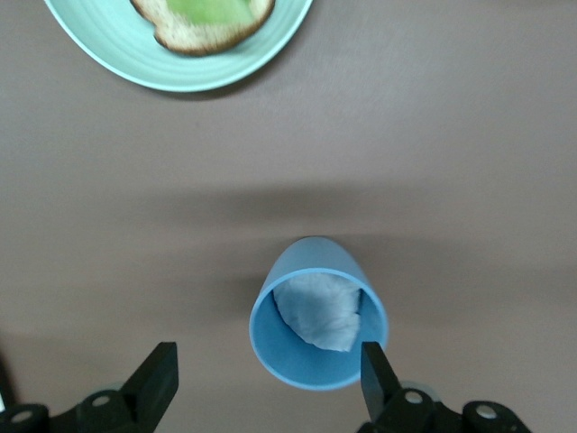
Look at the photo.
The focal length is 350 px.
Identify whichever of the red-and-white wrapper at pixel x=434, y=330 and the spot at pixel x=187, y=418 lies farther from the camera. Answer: red-and-white wrapper not visible
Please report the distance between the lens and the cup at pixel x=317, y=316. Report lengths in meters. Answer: 0.246 metres
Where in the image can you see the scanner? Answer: no scanner visible
